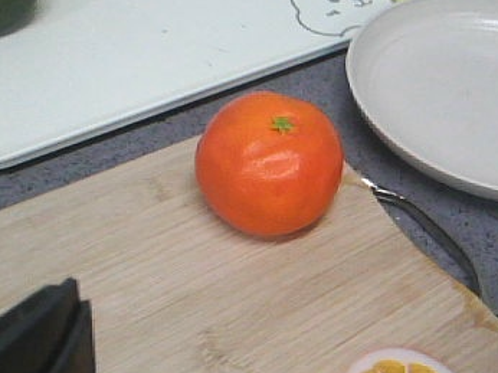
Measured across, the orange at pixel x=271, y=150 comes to 6.8 cm.
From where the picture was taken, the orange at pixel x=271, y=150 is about 32.2 cm away.
